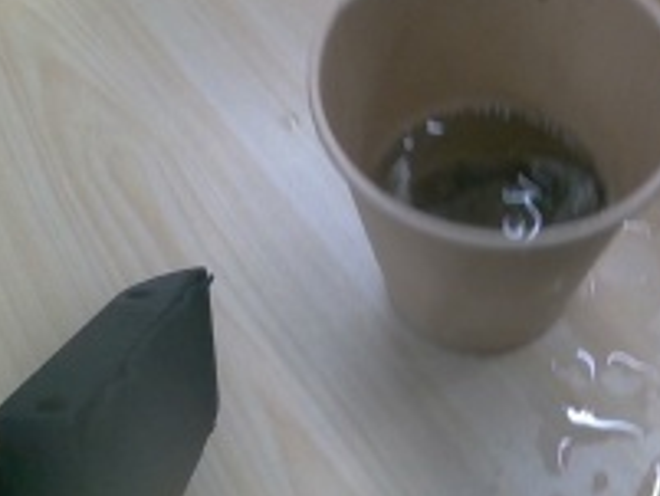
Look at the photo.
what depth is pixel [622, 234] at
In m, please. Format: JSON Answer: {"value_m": 0.202}
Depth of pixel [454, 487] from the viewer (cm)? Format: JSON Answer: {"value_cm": 17.5}
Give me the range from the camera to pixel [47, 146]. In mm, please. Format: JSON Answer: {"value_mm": 247}
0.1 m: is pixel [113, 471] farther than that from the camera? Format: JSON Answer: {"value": false}
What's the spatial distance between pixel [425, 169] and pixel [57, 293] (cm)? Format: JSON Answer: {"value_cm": 11.5}
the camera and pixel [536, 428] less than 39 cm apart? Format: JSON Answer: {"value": true}
